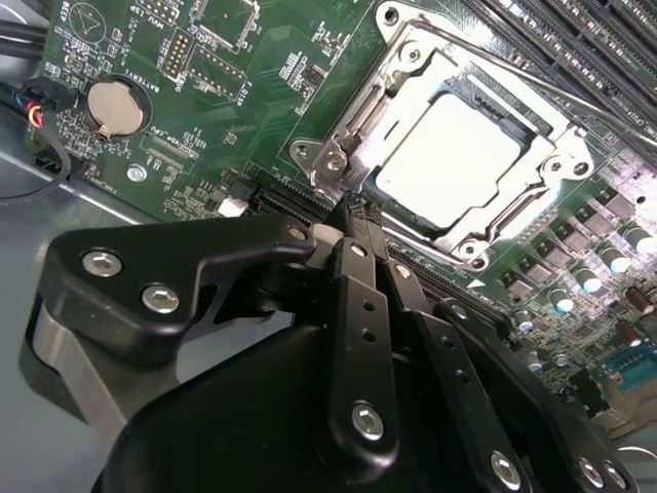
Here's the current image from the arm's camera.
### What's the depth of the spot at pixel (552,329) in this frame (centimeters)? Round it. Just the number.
21

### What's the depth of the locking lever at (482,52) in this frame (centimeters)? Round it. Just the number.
13

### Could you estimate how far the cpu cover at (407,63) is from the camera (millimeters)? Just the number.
135

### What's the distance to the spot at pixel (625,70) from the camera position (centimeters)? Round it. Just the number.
14

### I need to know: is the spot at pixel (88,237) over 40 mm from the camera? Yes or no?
Yes.

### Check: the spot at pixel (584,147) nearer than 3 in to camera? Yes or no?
No.

